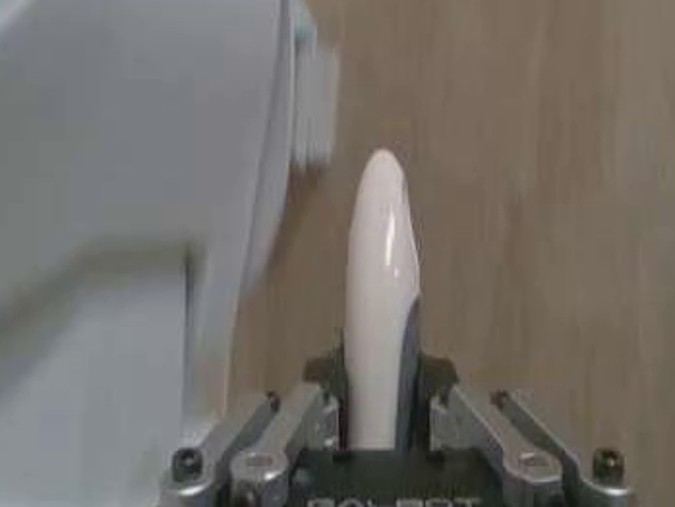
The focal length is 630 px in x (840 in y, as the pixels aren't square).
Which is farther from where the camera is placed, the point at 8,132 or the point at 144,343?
the point at 144,343

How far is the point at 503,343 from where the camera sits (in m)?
0.495

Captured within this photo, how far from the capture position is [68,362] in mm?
248

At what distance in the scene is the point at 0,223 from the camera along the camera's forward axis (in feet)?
0.697

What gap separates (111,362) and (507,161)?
1.123ft

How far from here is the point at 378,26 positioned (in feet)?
1.961

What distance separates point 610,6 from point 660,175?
0.331ft

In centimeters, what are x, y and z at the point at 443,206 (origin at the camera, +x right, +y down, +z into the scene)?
(9.1, -3.1, 54.0)

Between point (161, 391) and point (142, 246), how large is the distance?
0.170 feet

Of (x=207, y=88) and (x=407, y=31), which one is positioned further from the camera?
(x=407, y=31)

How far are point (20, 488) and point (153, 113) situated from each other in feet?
0.384

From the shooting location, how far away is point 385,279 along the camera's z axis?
0.633ft

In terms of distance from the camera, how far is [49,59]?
0.213 metres

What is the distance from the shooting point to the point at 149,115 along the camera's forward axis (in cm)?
24.4

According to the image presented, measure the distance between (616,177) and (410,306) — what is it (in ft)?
1.001

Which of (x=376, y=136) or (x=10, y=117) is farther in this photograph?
(x=376, y=136)

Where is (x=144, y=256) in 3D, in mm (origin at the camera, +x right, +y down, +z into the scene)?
(-80, 1, 259)

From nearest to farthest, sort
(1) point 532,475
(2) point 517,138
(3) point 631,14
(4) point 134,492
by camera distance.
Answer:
(1) point 532,475 → (4) point 134,492 → (3) point 631,14 → (2) point 517,138

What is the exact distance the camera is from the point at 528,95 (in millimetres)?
487

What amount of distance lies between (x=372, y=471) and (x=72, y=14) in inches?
6.33

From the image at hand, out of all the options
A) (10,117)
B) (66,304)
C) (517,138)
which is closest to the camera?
(10,117)

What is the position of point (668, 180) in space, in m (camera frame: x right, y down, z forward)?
(0.223, -0.037, 0.415)

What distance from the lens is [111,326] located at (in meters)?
0.256
